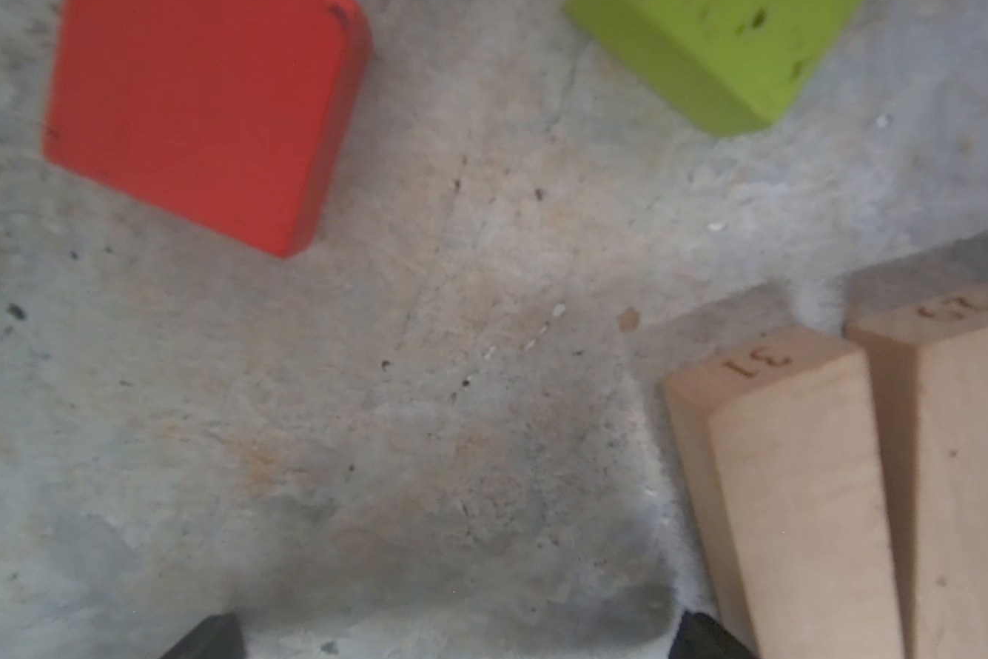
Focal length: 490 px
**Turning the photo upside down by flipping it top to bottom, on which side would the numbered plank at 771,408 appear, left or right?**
right

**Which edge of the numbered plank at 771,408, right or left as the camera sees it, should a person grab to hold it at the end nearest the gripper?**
left

